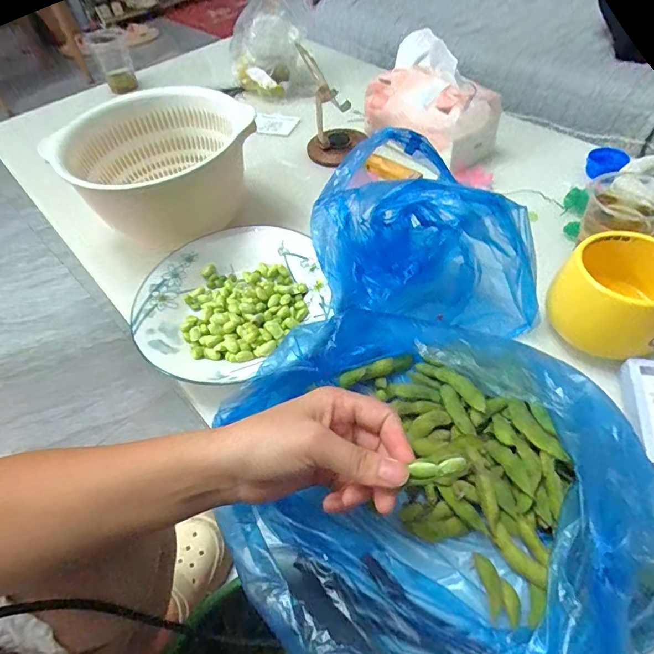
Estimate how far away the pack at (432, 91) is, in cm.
55.1
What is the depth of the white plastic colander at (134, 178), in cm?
50.1
